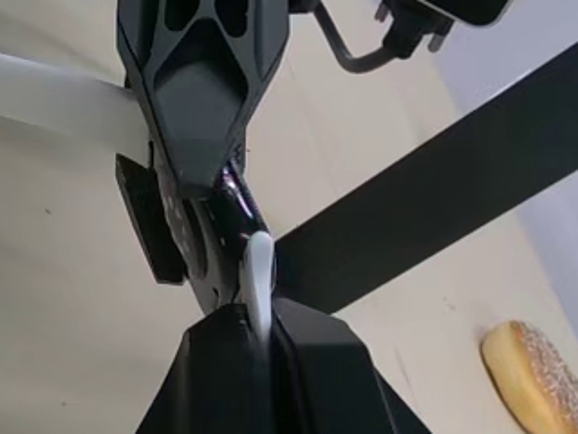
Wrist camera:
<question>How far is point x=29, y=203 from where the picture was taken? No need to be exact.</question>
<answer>Approximately 23 cm.</answer>
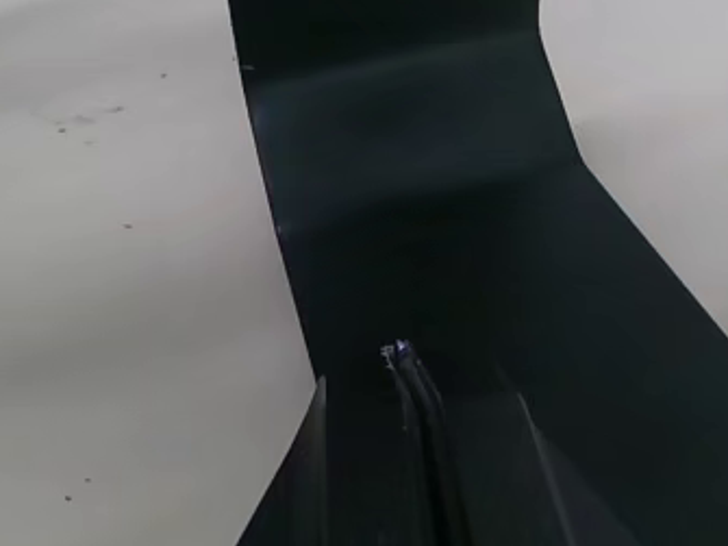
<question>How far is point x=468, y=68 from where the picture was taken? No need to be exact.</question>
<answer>Approximately 14 cm.</answer>
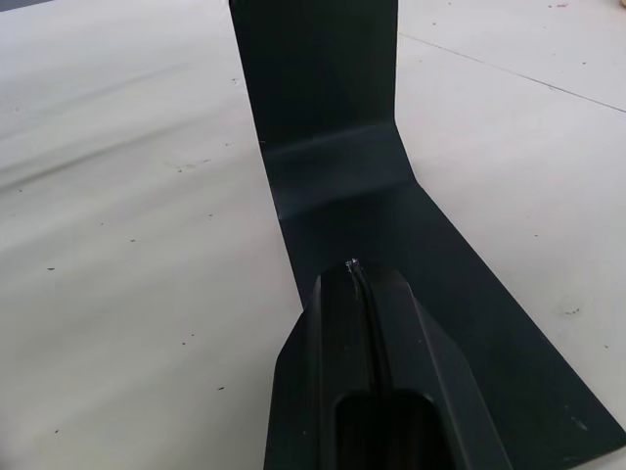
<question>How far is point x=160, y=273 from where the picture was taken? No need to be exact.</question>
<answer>Approximately 12 cm.</answer>
